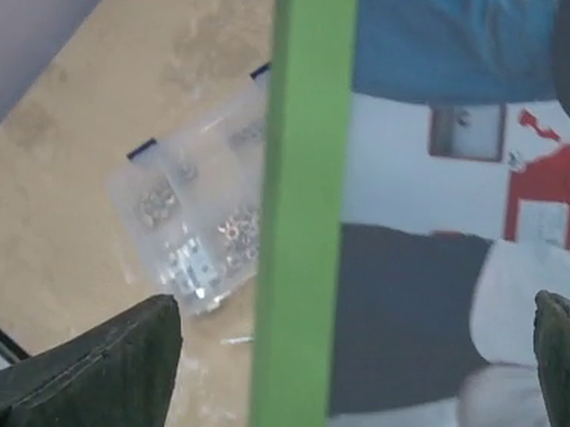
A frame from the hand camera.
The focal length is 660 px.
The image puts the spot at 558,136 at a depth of twenty-four centimetres.
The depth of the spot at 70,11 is sixty-six centimetres.
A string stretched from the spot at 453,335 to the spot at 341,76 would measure ten centimetres.
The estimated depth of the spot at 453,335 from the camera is twenty-three centimetres.
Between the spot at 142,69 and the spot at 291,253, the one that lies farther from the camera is the spot at 142,69.
